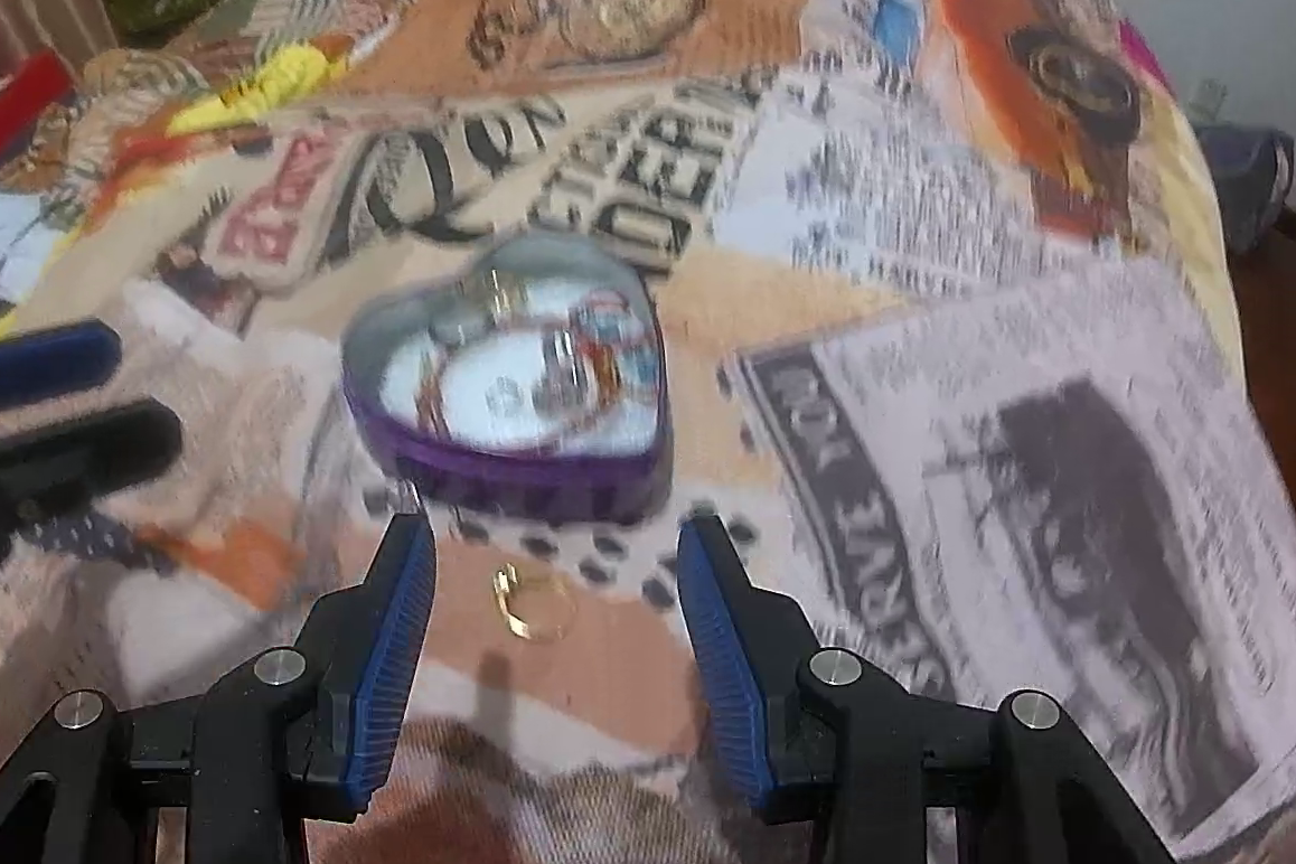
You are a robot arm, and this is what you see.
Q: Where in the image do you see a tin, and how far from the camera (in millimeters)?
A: (524, 461), 185 mm
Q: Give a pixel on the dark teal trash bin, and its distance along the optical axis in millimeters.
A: Dark teal trash bin not found.
